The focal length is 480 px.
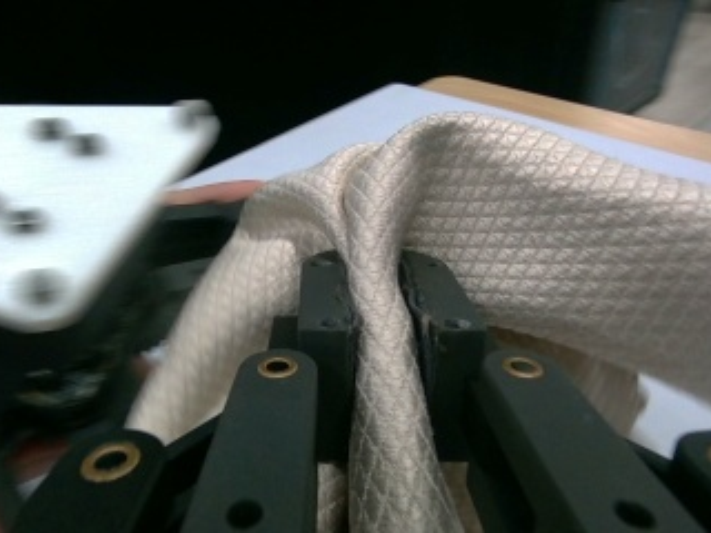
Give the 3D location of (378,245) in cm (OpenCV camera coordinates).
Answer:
(0.4, -0.4, 9.3)

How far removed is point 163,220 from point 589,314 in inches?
4.81

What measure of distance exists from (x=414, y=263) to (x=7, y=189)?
77 millimetres

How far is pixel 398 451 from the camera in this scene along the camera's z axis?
0.07 metres

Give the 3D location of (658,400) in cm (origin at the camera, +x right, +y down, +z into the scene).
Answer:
(14.3, 6.3, 23.4)

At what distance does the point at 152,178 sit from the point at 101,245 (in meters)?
0.02

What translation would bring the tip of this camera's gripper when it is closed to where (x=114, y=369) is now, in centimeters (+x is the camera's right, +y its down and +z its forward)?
(-6.7, 2.1, 1.2)

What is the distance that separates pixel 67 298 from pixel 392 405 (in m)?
0.05

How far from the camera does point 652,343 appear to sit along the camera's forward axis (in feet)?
0.31

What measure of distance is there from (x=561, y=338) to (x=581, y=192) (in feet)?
0.10

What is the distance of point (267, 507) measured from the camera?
0.154ft

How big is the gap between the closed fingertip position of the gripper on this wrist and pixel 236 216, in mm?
72

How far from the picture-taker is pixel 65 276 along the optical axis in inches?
2.94

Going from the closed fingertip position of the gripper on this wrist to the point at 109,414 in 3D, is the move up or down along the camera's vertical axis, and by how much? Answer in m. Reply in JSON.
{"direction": "down", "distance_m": 0.032}

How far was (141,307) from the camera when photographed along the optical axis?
13.7 centimetres

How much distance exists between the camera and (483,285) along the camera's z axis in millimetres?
101

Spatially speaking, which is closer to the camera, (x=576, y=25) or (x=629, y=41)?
(x=576, y=25)

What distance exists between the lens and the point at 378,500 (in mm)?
67

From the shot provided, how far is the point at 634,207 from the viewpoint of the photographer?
88 millimetres

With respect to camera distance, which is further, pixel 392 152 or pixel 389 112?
pixel 389 112

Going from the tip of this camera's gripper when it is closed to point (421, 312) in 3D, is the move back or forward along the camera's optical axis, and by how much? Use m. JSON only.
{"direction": "back", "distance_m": 0.029}

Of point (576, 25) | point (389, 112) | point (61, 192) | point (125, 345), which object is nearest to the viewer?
point (61, 192)

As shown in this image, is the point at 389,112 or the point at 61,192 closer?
the point at 61,192

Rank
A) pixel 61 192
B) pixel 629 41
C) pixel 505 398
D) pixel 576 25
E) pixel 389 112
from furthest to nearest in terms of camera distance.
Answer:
pixel 629 41 > pixel 576 25 > pixel 389 112 > pixel 61 192 > pixel 505 398

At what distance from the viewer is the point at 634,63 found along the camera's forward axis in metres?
1.62

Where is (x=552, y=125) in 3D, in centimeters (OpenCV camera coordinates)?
(18.1, -13.1, 45.5)

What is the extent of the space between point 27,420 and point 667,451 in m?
0.24
